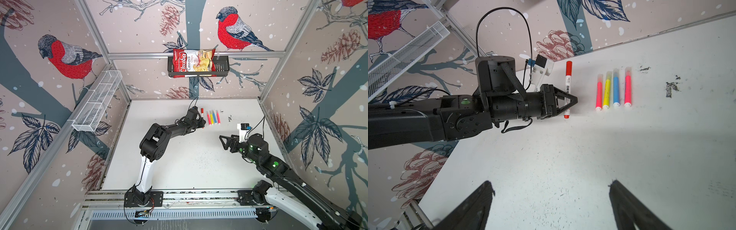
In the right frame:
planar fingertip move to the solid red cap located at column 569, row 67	Right 5.2 centimeters; up 3.2 centimeters.
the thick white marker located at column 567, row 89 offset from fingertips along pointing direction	26.9 centimeters.
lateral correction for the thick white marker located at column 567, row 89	Right.
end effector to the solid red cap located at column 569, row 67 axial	30.2 centimeters.
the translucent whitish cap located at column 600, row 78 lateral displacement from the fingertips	Right 16.8 centimeters.
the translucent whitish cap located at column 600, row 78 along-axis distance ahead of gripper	37.1 centimeters.
